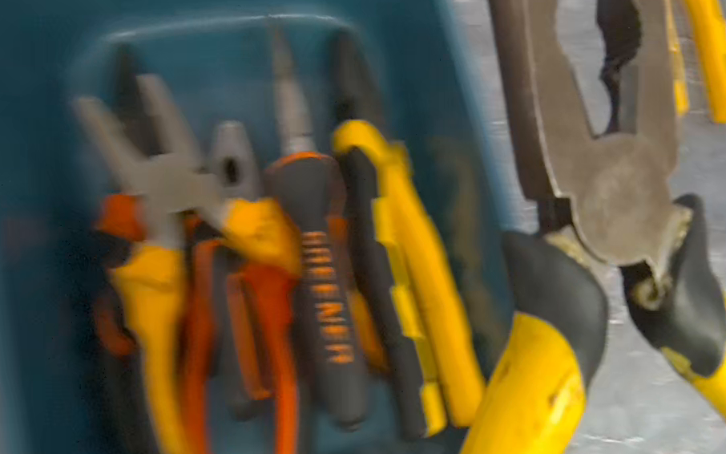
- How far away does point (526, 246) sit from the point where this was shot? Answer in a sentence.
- It's roughly 73 mm from the lens.
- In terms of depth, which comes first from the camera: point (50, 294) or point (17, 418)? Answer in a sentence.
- Point (17, 418) is nearer.
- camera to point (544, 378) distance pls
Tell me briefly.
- 65 mm, roughly.
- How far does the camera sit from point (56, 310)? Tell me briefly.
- Estimated at 192 mm.
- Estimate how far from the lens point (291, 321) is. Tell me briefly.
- 201 mm or so.
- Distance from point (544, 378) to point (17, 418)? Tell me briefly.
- About 150 mm apart.
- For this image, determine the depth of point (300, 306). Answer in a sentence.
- The depth is 193 mm.
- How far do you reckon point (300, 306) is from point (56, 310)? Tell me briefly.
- ~79 mm
